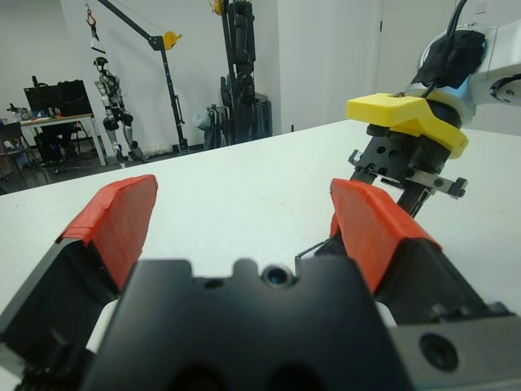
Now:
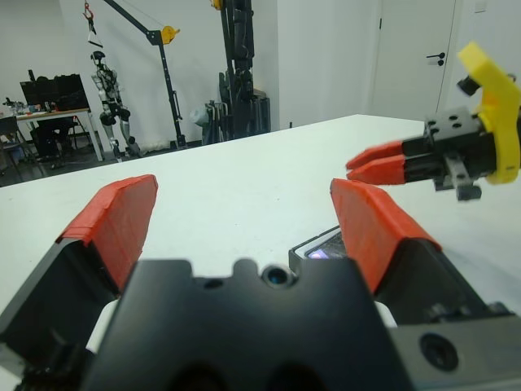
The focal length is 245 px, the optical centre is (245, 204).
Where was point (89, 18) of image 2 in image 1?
[92, 24]
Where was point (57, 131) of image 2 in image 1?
[60, 136]
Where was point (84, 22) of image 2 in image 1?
[87, 28]
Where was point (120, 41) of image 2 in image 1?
[123, 47]
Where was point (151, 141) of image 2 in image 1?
[154, 145]
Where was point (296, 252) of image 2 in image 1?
[302, 257]
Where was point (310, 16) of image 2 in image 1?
[311, 20]
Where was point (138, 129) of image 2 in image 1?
[141, 134]
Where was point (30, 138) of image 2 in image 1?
[34, 143]
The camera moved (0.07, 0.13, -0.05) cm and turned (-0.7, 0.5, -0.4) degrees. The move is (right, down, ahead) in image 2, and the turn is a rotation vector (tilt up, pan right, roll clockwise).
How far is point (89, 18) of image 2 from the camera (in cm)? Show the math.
Same point in image 1: (92, 24)
Lens distortion: small
Without the rotation = (92, 24) rotated by (0.7, -0.5, 0.4) degrees = (89, 17)
Shift in y = 17 - 18 = -1 px, too small to triangulate
Depth: about 216.9 cm
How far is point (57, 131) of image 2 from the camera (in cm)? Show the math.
Same point in image 1: (60, 136)
Lens distortion: small
Without the rotation = (60, 136) rotated by (0.7, -0.5, 0.4) degrees = (56, 131)
Shift in x = 56 - 57 = -1 px, too small to triangulate
Depth: about 276.0 cm
